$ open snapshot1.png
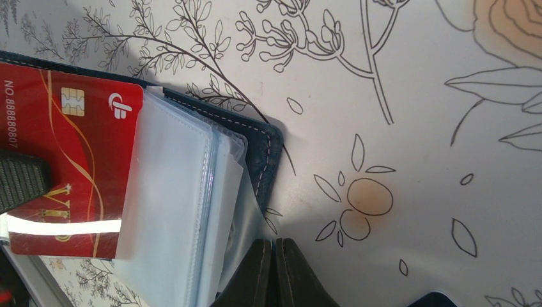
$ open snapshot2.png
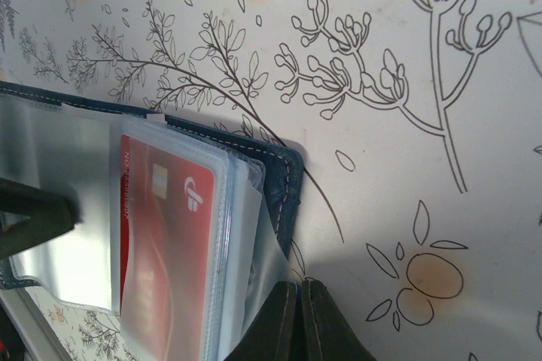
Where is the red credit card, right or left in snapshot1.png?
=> Left
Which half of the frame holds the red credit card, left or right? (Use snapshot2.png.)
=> Left
